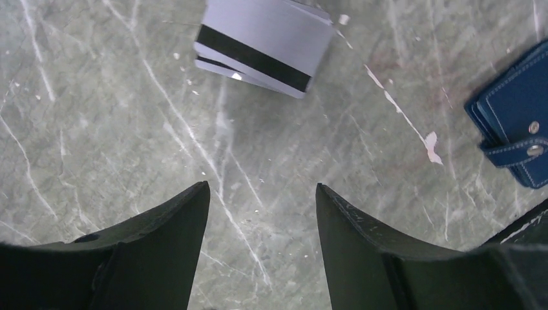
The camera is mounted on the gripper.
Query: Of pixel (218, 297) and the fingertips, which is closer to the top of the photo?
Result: The fingertips.
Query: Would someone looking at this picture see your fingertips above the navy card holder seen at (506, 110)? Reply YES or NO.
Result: NO.
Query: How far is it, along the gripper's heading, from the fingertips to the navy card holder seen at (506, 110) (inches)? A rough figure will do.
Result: 3
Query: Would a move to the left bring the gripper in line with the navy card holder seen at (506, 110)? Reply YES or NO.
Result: NO.
